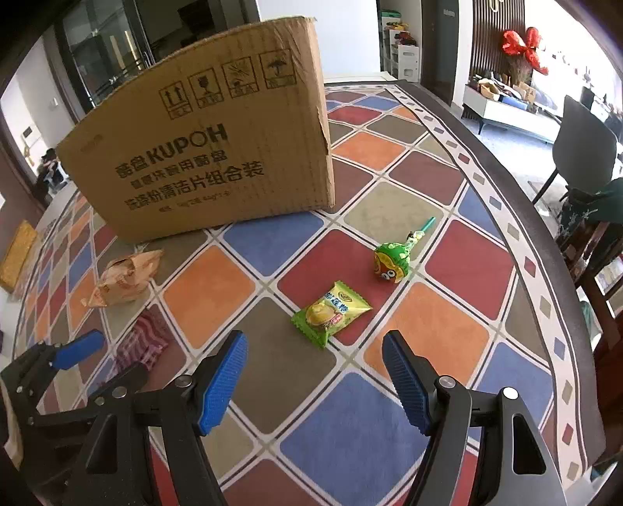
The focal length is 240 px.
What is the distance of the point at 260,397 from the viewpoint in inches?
4.95

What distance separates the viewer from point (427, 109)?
0.970ft

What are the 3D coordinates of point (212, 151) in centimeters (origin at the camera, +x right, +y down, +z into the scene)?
(-6.7, -7.6, 13.3)

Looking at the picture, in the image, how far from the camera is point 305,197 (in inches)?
6.92

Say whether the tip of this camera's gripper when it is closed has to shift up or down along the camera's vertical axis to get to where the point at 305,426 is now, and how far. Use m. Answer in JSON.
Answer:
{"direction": "down", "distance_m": 0.052}

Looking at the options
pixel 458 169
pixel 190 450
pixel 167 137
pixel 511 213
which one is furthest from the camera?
pixel 458 169

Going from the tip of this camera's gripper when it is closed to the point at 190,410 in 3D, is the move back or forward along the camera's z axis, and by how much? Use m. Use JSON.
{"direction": "back", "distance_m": 0.068}

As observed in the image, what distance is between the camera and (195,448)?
0.044 metres

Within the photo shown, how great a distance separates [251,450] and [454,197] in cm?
25.3

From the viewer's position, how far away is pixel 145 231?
0.190 m

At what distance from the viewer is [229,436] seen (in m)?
0.113

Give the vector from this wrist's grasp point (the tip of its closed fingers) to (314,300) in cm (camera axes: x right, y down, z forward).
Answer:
(-0.1, -1.6, 2.6)

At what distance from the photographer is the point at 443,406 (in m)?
0.062

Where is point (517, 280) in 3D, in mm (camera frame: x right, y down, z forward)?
(157, 10, 137)

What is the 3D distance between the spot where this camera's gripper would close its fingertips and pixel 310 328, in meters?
0.008

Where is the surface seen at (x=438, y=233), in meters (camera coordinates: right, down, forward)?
(0.097, -0.027, 0.169)

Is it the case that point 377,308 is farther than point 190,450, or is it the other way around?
point 377,308

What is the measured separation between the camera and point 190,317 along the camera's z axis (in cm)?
15.9

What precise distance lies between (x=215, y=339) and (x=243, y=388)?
39 mm

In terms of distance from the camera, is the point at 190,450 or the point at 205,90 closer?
the point at 190,450

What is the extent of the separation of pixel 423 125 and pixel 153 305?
379mm

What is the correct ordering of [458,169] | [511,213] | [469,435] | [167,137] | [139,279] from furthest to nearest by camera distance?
[458,169] > [511,213] > [139,279] > [167,137] > [469,435]

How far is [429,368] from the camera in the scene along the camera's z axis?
7.9 cm

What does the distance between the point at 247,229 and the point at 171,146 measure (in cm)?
9.4

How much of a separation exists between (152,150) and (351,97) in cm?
35.5

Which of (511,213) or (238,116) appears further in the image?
(511,213)

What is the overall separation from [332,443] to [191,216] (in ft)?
0.647
